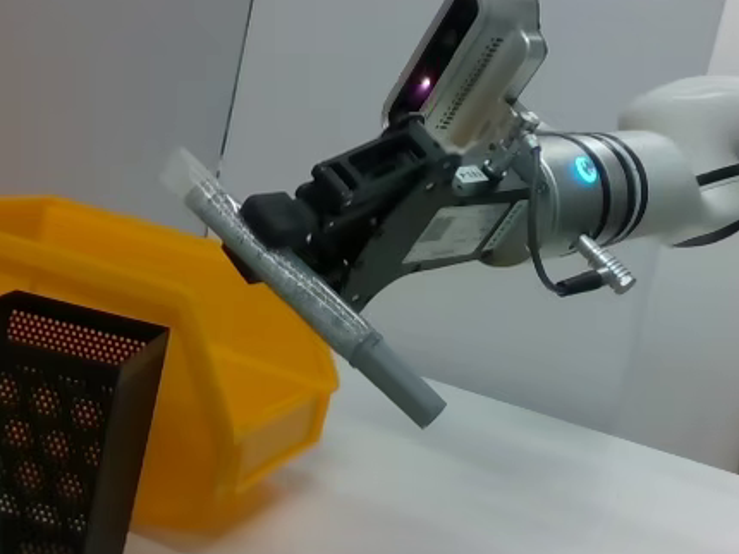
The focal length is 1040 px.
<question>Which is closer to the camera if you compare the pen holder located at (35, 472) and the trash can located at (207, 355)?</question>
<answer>The pen holder is nearer the lens.</answer>
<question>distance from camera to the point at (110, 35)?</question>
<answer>The camera is 30.6 inches from the point at (110, 35).</answer>
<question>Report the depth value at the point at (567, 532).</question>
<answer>Depth: 25.2 inches.</answer>
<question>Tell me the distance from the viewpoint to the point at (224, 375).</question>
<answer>The camera is 24.2 inches from the point at (224, 375).</answer>
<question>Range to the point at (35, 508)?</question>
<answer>It's 15.6 inches away.</answer>
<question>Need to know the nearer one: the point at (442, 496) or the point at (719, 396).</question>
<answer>The point at (442, 496) is closer.</answer>
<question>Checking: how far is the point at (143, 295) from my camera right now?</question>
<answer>19.2 inches or so.</answer>
